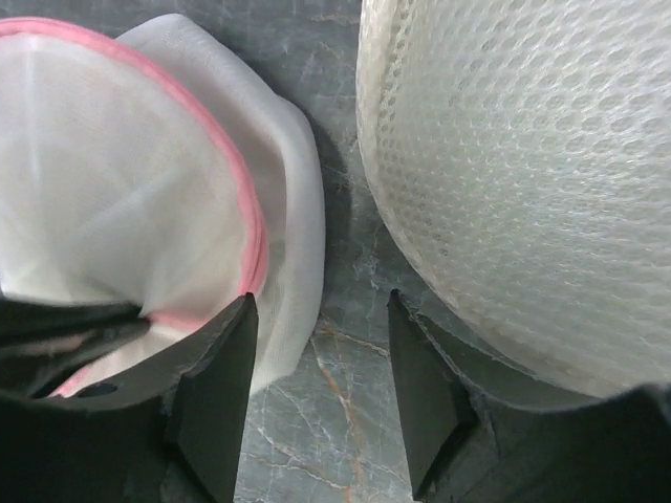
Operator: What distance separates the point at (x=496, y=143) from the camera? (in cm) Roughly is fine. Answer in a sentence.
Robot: Relative to the camera, the point at (x=496, y=143) sits at a depth of 11 cm.
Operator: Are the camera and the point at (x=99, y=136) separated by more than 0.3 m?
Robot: no
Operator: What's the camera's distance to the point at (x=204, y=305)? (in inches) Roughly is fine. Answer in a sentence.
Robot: The point at (x=204, y=305) lies at roughly 7 in from the camera.
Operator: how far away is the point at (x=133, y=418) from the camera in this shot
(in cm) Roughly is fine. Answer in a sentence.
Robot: The point at (x=133, y=418) sits 5 cm from the camera.
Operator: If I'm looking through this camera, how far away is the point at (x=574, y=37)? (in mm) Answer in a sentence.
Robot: The point at (x=574, y=37) lies at roughly 99 mm from the camera.
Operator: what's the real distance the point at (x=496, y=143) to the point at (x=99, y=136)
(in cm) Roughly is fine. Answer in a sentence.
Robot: The distance from the point at (x=496, y=143) to the point at (x=99, y=136) is 13 cm.
